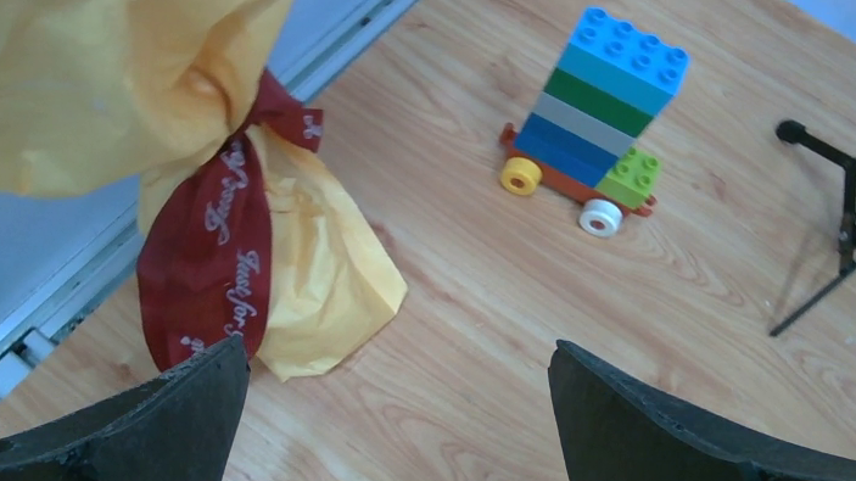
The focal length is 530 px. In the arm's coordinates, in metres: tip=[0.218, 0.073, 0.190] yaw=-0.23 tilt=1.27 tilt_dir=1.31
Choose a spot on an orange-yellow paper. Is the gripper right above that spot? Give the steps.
Orange-yellow paper: pixel (54, 93)
Where the gripper would land: (364, 428)
Gap right in the picture ≈ -0.091 m
Gap up in the picture ≈ 0.054 m
Picture right, in the arm's axes = (cos(yaw), sin(yaw)) = (cos(-0.23), sin(-0.23)) = (0.974, -0.228)
Picture up, in the arm's axes = (-sin(yaw), cos(yaw)) = (0.228, 0.974)
Move = gap right × picture right + gap up × picture up = -0.091 × (0.974, -0.228) + 0.054 × (0.228, 0.974) = (-0.076, 0.073) m
Target = tip + move = (0.218, 0.073) + (-0.076, 0.073) = (0.142, 0.146) m
Length of the move = √((-0.076)² + 0.073²) = 0.105 m
Lined up (within 0.02 m)? 0.105 ≥ 0.02, so no
